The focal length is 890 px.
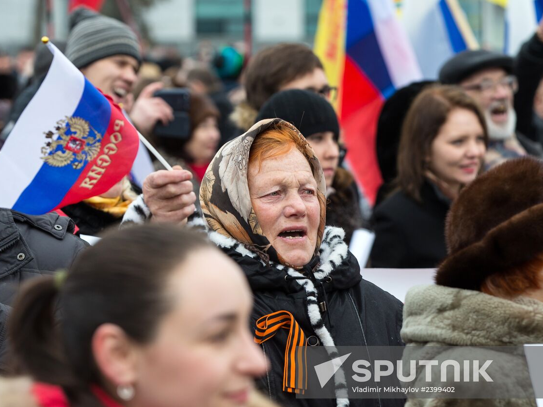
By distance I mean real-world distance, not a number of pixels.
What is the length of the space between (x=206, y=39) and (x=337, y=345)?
40.6 m

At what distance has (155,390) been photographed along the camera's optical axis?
5.43 ft

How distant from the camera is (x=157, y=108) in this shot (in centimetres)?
540

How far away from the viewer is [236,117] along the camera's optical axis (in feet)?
16.8

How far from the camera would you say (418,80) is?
22.2ft

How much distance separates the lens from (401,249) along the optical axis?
4732 mm

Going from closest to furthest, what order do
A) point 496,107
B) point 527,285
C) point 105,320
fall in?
point 105,320 < point 527,285 < point 496,107

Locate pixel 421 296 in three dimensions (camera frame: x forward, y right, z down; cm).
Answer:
(252, 42, 26)

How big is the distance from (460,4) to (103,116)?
35.5 metres

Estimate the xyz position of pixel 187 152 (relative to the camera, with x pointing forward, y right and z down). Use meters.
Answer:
(5.91, -0.55, -0.34)

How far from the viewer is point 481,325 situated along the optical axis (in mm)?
2337

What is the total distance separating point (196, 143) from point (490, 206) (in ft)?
12.0

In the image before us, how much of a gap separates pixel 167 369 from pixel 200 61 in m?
15.8

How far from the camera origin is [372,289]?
3.16 metres

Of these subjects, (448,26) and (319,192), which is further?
(448,26)

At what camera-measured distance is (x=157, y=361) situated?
64.6 inches

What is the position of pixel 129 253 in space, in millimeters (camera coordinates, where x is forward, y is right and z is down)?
(1707, -272, 95)

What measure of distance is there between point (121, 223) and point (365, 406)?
1.05 meters

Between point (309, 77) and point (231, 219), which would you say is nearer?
point (231, 219)

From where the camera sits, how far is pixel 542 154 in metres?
6.27

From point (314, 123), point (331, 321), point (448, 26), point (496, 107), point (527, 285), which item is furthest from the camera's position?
point (448, 26)

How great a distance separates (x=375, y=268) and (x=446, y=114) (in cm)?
107
